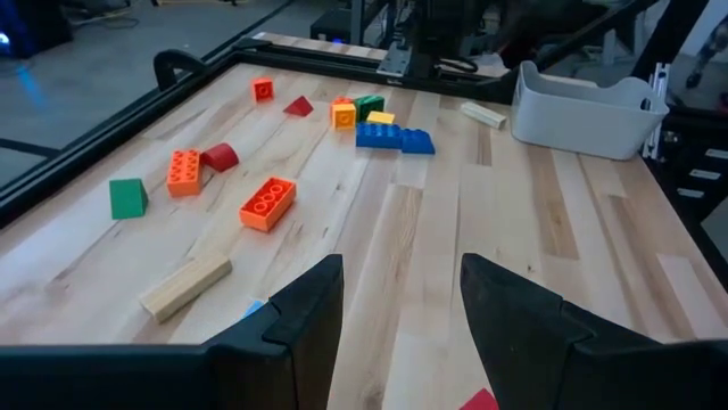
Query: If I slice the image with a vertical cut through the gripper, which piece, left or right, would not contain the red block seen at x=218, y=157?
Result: Right.
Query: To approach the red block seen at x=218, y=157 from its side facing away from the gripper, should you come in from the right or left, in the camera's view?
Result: Left.
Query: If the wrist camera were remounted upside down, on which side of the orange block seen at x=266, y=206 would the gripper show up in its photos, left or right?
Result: Left.
